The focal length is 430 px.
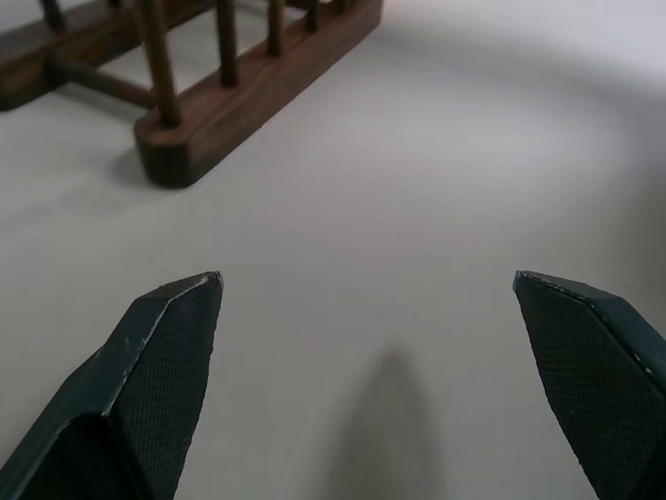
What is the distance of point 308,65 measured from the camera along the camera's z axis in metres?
0.225

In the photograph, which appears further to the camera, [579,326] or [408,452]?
[408,452]

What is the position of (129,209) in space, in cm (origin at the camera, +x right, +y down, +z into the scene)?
(-7.7, -1.5, 15.9)

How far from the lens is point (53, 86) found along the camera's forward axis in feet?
0.678

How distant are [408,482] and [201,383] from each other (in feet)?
0.189

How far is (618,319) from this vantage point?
7.0 centimetres

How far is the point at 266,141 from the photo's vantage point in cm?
19.5

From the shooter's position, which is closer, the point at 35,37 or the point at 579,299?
the point at 579,299

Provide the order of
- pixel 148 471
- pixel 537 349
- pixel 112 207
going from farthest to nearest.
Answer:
pixel 112 207, pixel 537 349, pixel 148 471

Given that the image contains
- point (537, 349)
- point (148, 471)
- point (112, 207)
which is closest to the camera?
point (148, 471)

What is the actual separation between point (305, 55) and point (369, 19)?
79mm

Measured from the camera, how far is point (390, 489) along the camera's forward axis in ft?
0.338

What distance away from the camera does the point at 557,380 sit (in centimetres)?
8.4

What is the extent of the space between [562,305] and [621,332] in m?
0.016

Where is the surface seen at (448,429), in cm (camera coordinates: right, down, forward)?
(3.1, 4.8, 11.3)

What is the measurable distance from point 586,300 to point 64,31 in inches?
9.95

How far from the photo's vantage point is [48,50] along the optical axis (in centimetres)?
20.0

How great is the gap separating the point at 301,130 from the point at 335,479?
0.497 ft

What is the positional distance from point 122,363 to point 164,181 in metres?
0.121

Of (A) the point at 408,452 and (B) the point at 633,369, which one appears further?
(A) the point at 408,452

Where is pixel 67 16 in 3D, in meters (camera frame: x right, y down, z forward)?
(-0.140, -0.123, 0.219)

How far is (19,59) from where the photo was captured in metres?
0.190

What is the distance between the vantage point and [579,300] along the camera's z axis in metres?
0.077
